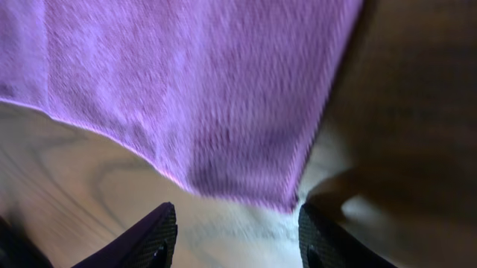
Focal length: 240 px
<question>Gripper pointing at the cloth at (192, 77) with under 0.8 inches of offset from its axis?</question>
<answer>no</answer>
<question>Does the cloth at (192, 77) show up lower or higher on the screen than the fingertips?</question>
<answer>higher</answer>
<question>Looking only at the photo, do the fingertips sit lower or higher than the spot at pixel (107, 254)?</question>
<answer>higher</answer>
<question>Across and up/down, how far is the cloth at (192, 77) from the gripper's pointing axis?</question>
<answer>0.7 inches left / 2.0 inches up</answer>
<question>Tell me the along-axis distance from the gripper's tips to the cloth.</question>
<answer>around 1.2 inches</answer>
